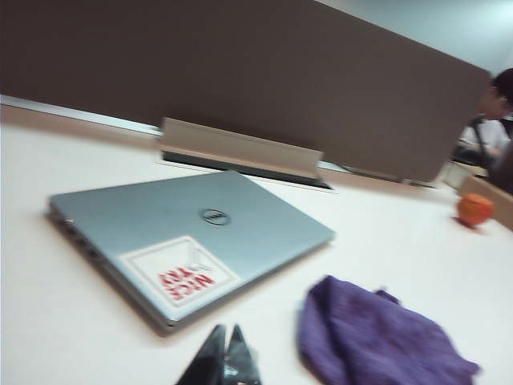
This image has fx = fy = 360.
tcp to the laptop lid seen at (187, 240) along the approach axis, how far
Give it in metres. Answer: 0.275 m.
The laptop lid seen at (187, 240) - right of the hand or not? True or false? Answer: False.
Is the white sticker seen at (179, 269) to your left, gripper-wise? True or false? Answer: True.
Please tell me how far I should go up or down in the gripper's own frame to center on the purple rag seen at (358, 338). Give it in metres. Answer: Down: 0.213 m.
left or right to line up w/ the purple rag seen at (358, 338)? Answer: Right.
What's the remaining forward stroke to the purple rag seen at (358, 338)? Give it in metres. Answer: 0.176 m.
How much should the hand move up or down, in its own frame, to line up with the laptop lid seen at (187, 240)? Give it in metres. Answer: Down: 0.171 m.
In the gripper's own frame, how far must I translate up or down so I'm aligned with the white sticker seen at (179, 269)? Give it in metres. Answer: Down: 0.167 m.
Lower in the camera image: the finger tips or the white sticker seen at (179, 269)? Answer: The finger tips.
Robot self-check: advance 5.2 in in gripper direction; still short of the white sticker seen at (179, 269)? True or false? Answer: True.
